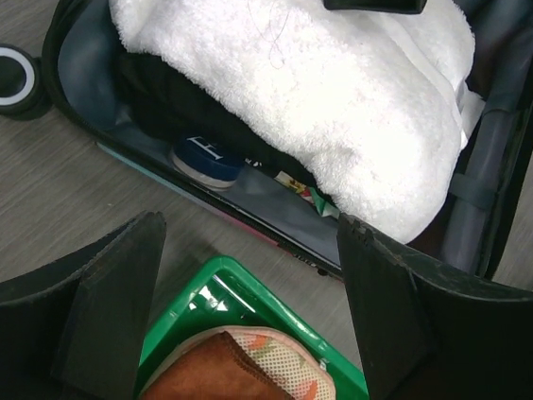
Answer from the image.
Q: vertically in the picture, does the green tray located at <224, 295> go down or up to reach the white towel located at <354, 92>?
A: up
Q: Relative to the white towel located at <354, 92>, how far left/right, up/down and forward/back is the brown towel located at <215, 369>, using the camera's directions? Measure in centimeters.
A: left 11.0 centimeters, down 21.9 centimeters and forward 0.0 centimeters
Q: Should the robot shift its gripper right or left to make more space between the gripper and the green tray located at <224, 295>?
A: right
